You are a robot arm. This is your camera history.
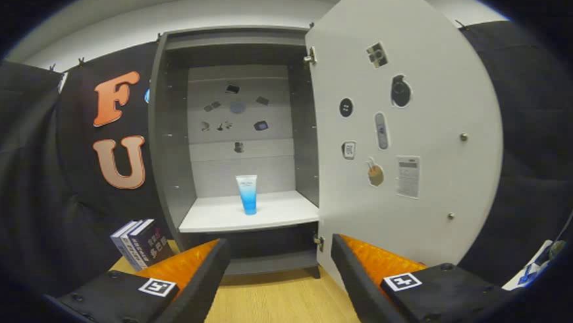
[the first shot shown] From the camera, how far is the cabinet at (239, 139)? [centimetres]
72.5 cm
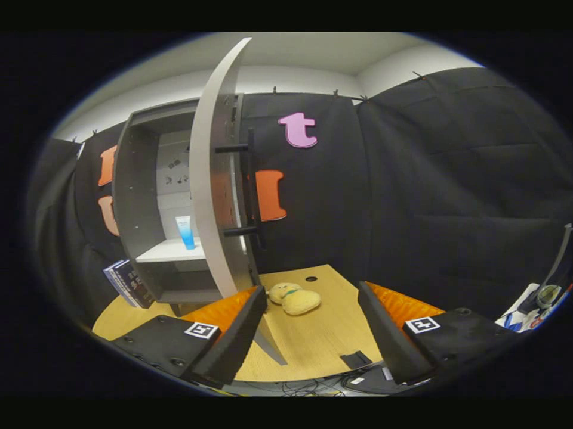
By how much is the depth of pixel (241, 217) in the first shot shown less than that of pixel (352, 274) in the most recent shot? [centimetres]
56.4 cm
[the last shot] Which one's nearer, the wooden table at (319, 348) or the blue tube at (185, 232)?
The wooden table
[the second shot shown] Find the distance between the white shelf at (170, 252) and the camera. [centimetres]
56.0 cm
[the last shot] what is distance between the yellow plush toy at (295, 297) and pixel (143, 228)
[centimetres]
62.6 cm
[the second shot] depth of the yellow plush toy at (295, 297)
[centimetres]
64.7 cm
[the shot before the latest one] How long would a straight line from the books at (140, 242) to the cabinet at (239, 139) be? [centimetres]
50.8 cm
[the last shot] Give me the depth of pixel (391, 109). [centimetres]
86.1 cm
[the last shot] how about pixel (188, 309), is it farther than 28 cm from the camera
Yep
